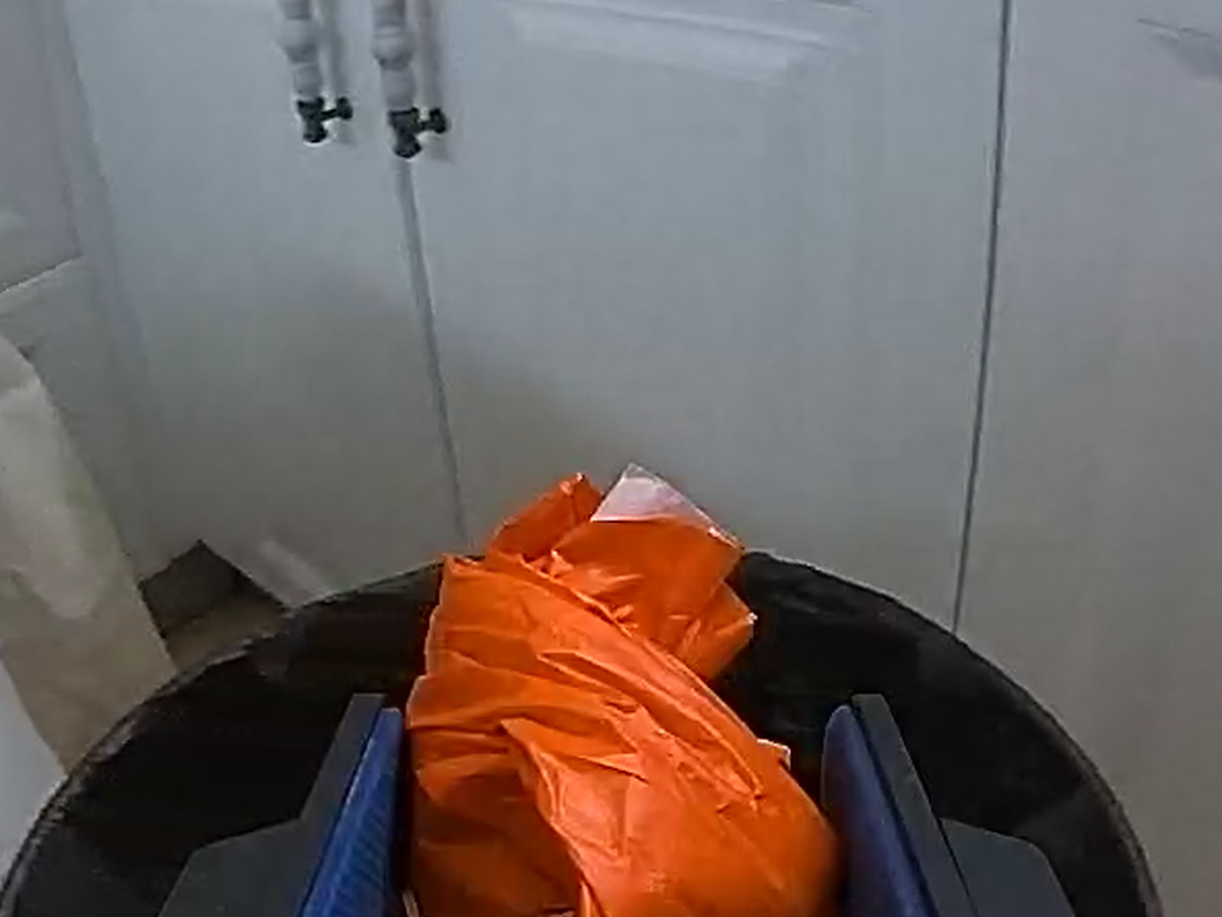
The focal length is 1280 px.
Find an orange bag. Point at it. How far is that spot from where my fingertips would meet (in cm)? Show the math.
Where the fingertips would meet: pixel (631, 769), depth ≈ 12.9 cm
Orange bag: pixel (622, 860), depth ≈ 9.2 cm
Forward = object depth - fingertip depth = 9.2 - 12.9 = -3.7 cm
Right of the fingertips ≈ -0.1 cm
Down from the fingertips ≈ -0.3 cm
Distance = √(forward² + right² + down²) = √((-3.7)² + (-0.1)² + (-0.3)²) = 3.7 cm
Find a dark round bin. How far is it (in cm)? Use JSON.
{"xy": [221, 759], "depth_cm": 33.5}
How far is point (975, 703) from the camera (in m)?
0.317
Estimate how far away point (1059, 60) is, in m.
0.401
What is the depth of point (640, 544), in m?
0.121
